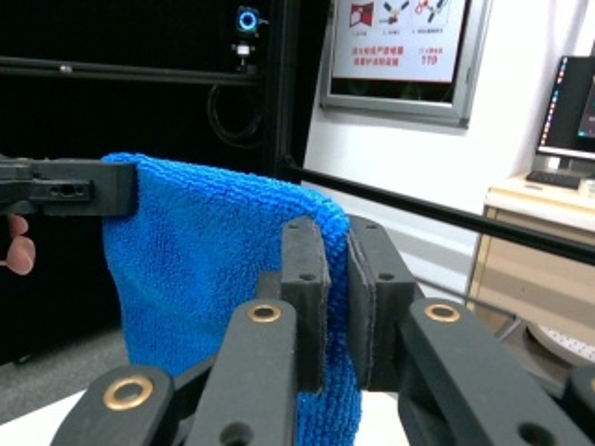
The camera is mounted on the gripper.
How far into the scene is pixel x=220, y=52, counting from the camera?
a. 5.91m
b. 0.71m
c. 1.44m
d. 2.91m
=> c. 1.44m
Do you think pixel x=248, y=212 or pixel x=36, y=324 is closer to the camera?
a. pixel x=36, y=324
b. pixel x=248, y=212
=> b. pixel x=248, y=212
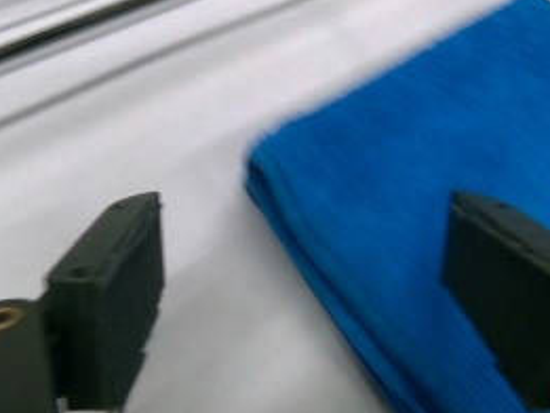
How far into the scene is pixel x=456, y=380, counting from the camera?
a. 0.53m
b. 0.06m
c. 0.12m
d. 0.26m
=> c. 0.12m
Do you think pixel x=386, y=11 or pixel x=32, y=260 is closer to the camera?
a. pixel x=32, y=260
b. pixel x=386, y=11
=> a. pixel x=32, y=260
